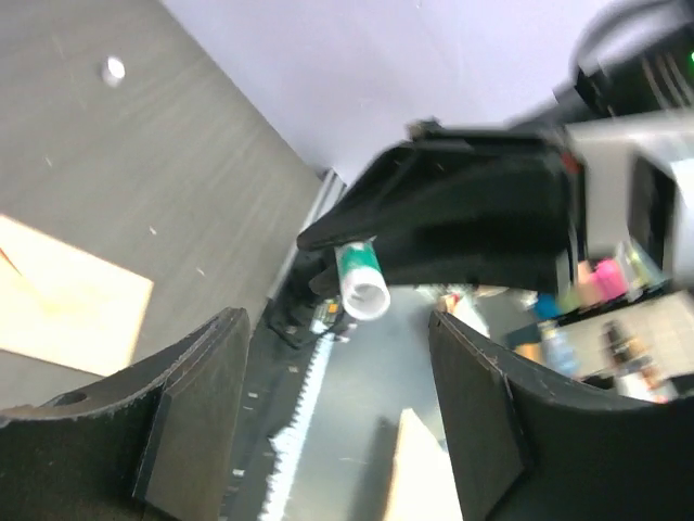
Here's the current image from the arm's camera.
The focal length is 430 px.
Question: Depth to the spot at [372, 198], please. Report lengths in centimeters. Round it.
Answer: It's 22 cm away.

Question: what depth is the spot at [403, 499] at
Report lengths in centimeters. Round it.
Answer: Roughly 58 cm from the viewpoint.

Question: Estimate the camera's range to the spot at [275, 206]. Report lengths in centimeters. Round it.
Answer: It's 68 cm away.

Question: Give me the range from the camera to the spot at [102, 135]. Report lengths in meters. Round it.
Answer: It's 0.49 m away.

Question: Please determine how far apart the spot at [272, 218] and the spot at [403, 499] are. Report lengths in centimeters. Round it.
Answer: My estimate is 45 cm.

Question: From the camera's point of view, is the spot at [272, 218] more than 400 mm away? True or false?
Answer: True.

